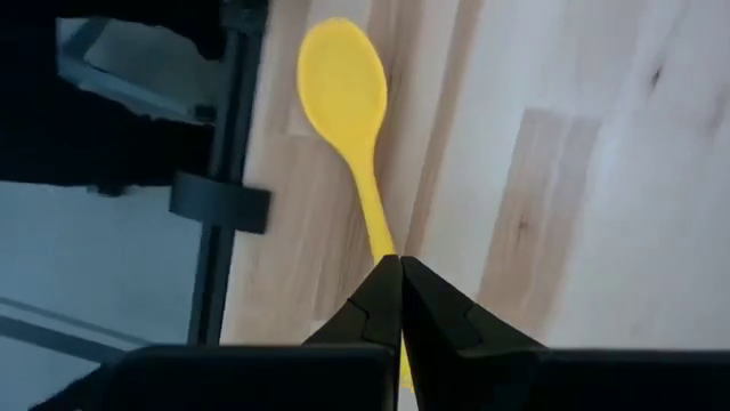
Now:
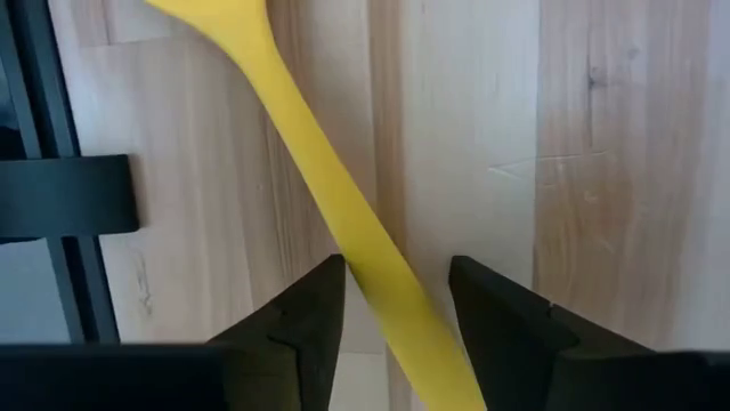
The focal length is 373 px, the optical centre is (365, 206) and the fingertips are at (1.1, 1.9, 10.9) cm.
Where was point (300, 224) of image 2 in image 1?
[357, 258]
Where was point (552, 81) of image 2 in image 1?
[504, 218]
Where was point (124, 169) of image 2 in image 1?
[267, 200]
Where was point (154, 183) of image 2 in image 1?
[280, 211]
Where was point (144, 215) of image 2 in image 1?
[268, 227]
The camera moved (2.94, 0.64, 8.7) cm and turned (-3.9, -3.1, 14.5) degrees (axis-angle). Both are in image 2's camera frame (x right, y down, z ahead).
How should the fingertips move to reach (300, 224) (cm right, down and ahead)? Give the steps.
Match in image 1: (357, 258)
Lens distortion: small
Without the rotation = (357, 258) rotated by (3.9, 3.1, -14.5) degrees = (387, 230)
Disparity in x = 387 - 300 = 87 px
Pixels from centre = 387 - 365 = 22 px
Depth = (focal length × move right - pixels from centre × move ahead) / disparity = (373 × 2.94 - 22 × 8.7) / 87 = (1096.62 - 191.4) / 87 = 905.22 / 87 = 10.4 cm
Right of the camera = (x - centre x) × depth / focal length = (300 - 365) × 10.4 / 373 = -1.8 cm
Down from the camera = (y - centre y) × depth / focal length = (224 - 206) × 10.4 / 373 = 0.5 cm
From the fingertips = (right, down, depth) - fingertips = (-1.8, 0.5, 10.4) - (1.1, 1.9, 10.9) = (-2.9, -1.4, -0.5) cm
If I closed now, would that point be between the fingertips? maybe
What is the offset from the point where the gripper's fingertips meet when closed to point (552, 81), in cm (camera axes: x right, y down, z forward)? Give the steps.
Match in image 1: (504, 218)
Lens distortion: small
Without the rotation = (504, 218) rotated by (3.9, 3.1, -14.5) degrees = (523, 154)
Disparity in y = 154 - 81 = 73 px
Pixels from centre = 154 - 206 = -52 px
Depth = (focal length × move down - pixels from centre × move ahead) / disparity = (373 × 0.64 - (-52) × 8.7) / 73 = (238.72 - (-452.4)) / 73 = 691.12 / 73 = 9.5 cm
Right of the camera = (x - centre x) × depth / focal length = (552 - 365) × 9.5 / 373 = 4.8 cm
Down from the camera = (y - centre y) × depth / focal length = (81 - 206) × 9.5 / 373 = -3.2 cm
From the fingertips = (right, down, depth) - fingertips = (4.8, -3.2, 9.5) - (1.1, 1.9, 10.9) = (3.7, -5.1, -1.4) cm
If I closed now, would that point be between the fingertips? no
